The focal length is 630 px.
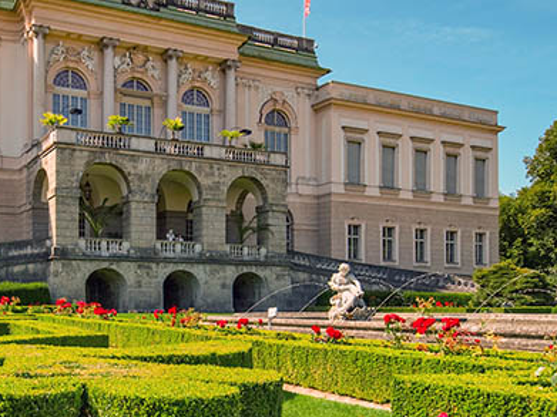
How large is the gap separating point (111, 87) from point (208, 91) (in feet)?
19.5

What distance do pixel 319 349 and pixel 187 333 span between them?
230 cm

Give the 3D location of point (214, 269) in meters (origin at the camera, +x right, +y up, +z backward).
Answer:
(-2.71, -2.50, -25.34)

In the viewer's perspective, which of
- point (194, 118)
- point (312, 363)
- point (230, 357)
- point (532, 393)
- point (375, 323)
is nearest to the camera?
point (532, 393)

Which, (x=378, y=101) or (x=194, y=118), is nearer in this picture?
(x=194, y=118)

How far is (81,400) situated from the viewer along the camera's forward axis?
5.09 metres

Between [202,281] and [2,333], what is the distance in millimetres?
14459

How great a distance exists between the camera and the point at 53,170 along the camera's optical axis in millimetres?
23519

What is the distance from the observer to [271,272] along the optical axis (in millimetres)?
26957

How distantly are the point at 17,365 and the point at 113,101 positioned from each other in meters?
25.9

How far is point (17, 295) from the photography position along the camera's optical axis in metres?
19.7

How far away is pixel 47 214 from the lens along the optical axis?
26.4 metres

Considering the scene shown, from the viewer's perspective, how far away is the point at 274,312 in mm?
15858

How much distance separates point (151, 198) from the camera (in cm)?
2533

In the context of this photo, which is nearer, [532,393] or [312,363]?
[532,393]

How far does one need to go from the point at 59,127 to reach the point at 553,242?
113 ft

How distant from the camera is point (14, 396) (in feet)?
14.9

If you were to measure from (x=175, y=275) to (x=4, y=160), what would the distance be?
9992mm

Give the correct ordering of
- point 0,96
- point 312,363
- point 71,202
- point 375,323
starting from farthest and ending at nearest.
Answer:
point 0,96, point 71,202, point 375,323, point 312,363

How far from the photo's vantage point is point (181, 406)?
4683 mm

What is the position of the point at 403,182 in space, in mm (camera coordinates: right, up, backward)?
(7005, 1246, -41399)

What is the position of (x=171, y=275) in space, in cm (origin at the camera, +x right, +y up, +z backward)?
(-441, -271, -2510)

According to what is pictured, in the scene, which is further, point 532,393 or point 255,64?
point 255,64
